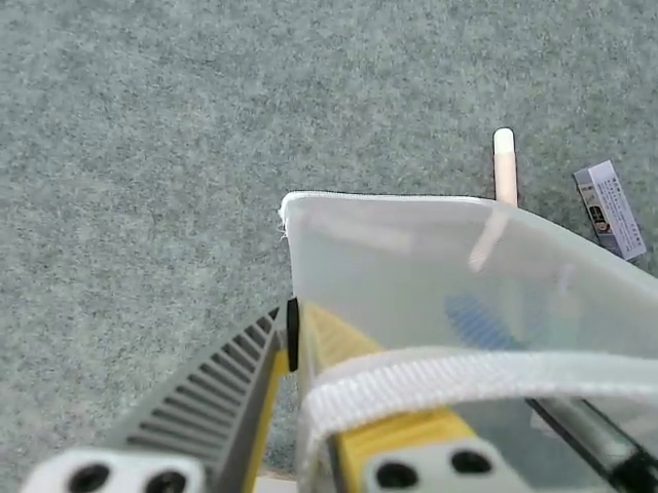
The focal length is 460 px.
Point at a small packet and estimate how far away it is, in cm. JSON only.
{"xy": [610, 212], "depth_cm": 28.5}
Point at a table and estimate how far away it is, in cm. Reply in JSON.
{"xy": [154, 154], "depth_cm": 27.0}
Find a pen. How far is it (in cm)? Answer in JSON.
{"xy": [505, 165], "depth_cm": 28.2}
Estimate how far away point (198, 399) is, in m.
0.077
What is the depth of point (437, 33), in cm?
27.9
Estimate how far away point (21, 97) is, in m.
0.273
